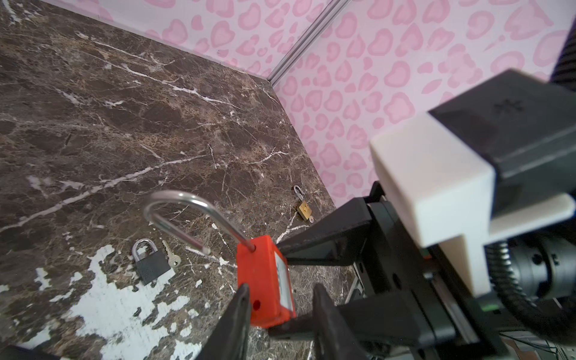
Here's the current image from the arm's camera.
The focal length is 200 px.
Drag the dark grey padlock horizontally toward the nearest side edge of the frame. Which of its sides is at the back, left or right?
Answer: right
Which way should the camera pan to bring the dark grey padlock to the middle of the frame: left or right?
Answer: left
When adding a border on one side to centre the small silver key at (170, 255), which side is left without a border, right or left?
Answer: right
